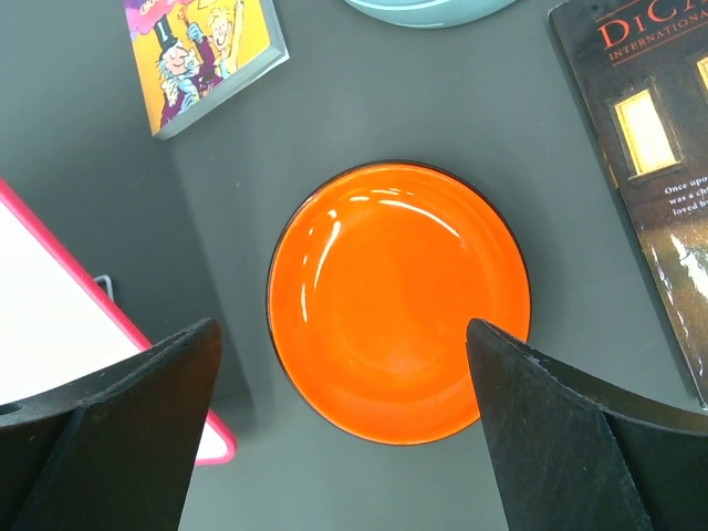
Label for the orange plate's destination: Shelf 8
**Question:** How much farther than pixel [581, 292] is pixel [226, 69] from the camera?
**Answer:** roughly 0.086 meters

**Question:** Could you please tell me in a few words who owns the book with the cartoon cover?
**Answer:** Can't tell from the photo.

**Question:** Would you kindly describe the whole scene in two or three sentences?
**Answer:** A glossy orange plate with a dark rim sits on a grey surface, with two dark gripper fingers reaching in from the bottom of the view. Around it are a book with a colourful cartoon cover, a dark book with illustrated windows on its cover, and a white board with a pink edge. Part of a light blue, rounded object is visible at the top.

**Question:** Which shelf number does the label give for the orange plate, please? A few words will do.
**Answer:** Shelf 8

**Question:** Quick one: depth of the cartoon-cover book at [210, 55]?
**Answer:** roughly 0.308 meters

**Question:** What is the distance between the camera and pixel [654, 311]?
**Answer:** roughly 0.200 meters

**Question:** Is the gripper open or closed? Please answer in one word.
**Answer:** Open

